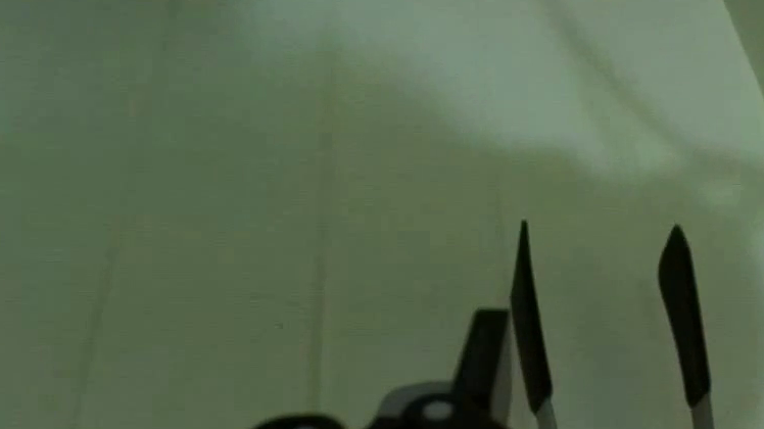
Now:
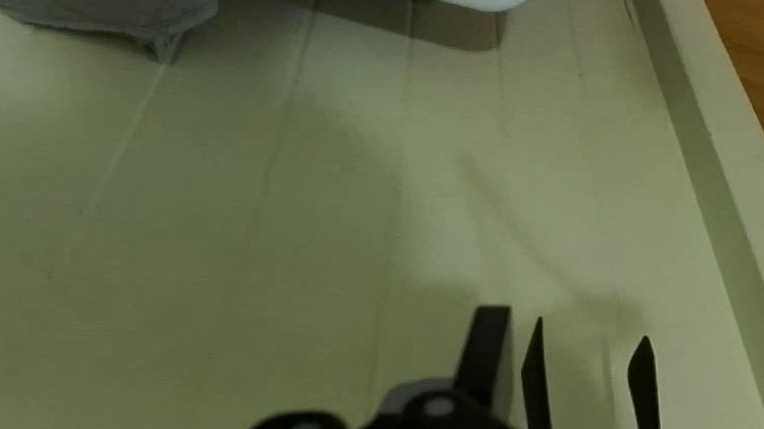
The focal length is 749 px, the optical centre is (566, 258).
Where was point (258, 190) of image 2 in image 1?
[143, 85]
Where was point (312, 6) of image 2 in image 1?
out of view
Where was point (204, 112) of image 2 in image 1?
out of view
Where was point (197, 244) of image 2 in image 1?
[62, 171]
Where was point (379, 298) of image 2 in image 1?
[317, 210]
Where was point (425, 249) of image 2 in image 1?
[375, 135]
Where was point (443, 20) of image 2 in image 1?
out of view
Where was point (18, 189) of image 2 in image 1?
out of view
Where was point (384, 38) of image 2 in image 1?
out of view
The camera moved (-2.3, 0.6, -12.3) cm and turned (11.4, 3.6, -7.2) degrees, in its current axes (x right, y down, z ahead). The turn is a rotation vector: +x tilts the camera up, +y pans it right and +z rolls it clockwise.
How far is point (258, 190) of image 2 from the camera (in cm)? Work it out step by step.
Match in image 1: (143, 85)
Lens distortion: small
With the camera's turn undone = (143, 85) rotated by (-11.4, -3.6, 7.2) degrees = (110, 179)
Parallax in x = 110 - 258 = -148 px
Pixels from centre = 110 - 566 = -456 px
Depth = (focal length * move right - pixels from centre * move ahead) / parallax = (749 * (-2.3) - (-456) * (-12.3)) / (-148) = (-1722.7 - 5608.8) / (-148) = -7331.5 / (-148) = 49.5 cm
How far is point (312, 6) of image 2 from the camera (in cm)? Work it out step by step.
Match in image 1: out of view, so can't triangulate
Depth by eye: about 67.7 cm
